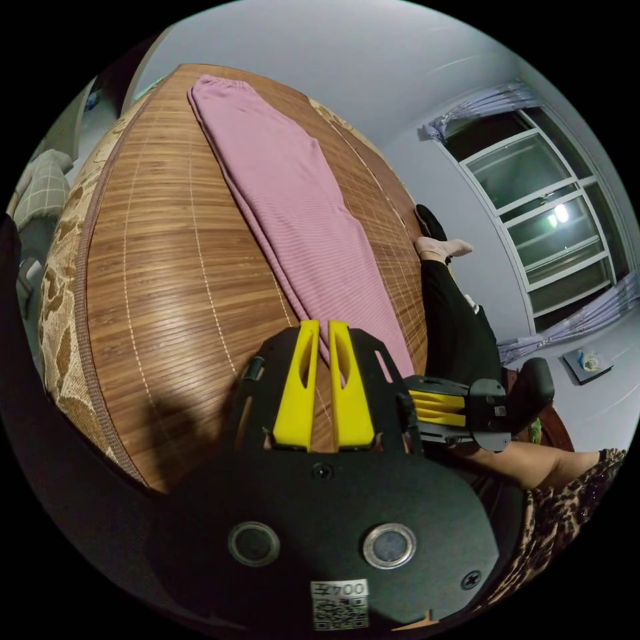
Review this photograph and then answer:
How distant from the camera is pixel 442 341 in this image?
0.41m

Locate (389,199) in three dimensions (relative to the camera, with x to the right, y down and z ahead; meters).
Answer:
(0.266, -0.505, 0.619)

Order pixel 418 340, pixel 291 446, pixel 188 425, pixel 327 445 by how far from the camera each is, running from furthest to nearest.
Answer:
pixel 418 340
pixel 327 445
pixel 188 425
pixel 291 446

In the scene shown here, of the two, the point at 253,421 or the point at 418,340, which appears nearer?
the point at 253,421

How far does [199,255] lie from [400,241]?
21.44 inches

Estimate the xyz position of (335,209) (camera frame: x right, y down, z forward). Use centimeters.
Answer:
(2.2, -20.1, 28.6)

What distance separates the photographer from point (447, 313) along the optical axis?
43.6 cm

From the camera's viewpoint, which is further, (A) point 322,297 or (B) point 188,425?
(A) point 322,297

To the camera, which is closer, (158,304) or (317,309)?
(158,304)

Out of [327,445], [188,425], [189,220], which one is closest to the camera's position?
[188,425]

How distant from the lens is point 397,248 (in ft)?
1.54

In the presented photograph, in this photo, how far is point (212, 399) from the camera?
0.12 metres

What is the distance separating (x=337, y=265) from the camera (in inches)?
10.01

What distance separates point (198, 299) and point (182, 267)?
3.3 centimetres

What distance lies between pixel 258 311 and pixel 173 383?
0.320 feet

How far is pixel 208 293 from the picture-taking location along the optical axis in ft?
0.47

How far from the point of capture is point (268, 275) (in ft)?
0.62

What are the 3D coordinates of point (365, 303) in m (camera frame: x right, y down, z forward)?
(0.064, -0.036, 0.278)

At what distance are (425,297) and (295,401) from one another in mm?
550

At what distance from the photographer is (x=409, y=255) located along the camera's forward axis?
1.756ft

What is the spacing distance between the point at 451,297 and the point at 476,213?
5.673ft

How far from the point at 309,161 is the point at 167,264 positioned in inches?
12.88

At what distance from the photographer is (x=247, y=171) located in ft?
0.61
